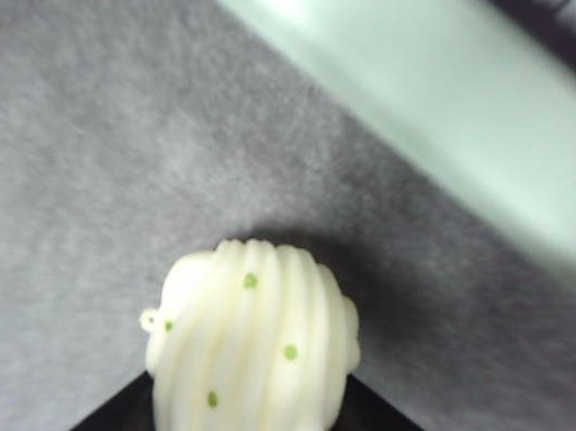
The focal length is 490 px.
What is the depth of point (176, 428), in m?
0.095
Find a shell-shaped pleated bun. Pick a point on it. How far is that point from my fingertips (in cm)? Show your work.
Where the fingertips would meet: pixel (246, 380), depth ~ 12.3 cm
Shell-shaped pleated bun: pixel (250, 372), depth ~ 9.4 cm
Ahead = object depth - fingertip depth = 9.4 - 12.3 = -2.9 cm
Right of the fingertips ~ 0.1 cm
Down from the fingertips ~ -0.9 cm
Distance = sqrt(ahead**2 + right**2 + down**2) = sqrt((-2.9)**2 + 0.1**2 + (-0.9)**2) = 3.0 cm
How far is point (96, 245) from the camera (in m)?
0.133
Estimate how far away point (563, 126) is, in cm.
10.1
